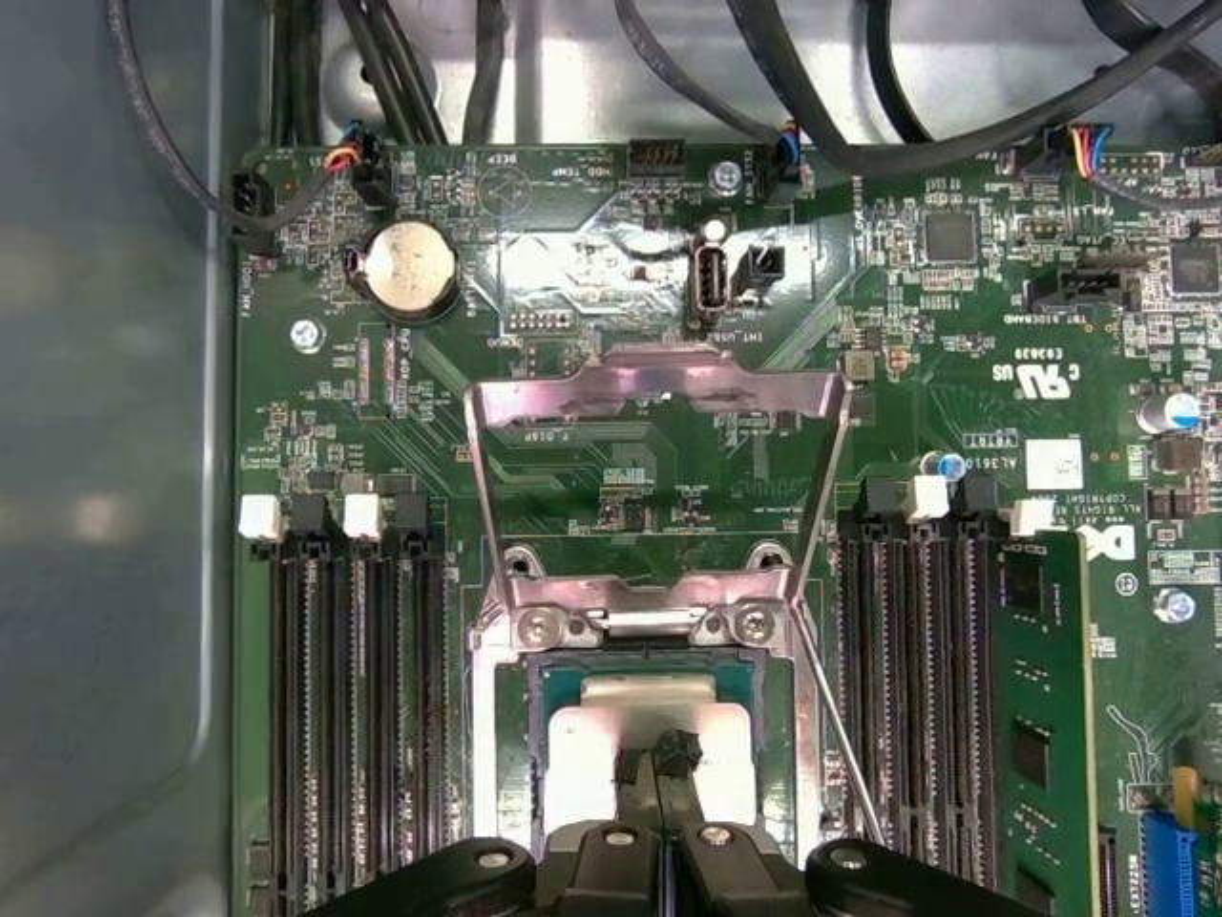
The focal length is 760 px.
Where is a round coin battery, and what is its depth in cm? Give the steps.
Location: (411, 268)
Edge pixels: (371, 233), (448, 310)
Apparent span = √((448 − 371)² + (310 − 233)²) = 109 px
Real span ≈ 2.4 cm
Depth = focal length × real span ÷ apparent span = 760 × 2.4 ÷ 109 = 16.7 cm
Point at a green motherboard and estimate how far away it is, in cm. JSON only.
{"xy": [573, 459], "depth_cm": 17.0}
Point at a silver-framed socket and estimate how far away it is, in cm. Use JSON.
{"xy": [501, 763], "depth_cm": 16.5}
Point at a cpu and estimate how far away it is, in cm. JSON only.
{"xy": [592, 736], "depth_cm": 15.9}
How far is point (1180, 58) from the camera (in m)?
0.17
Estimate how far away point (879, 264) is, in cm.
17.4
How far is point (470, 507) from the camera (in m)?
0.17
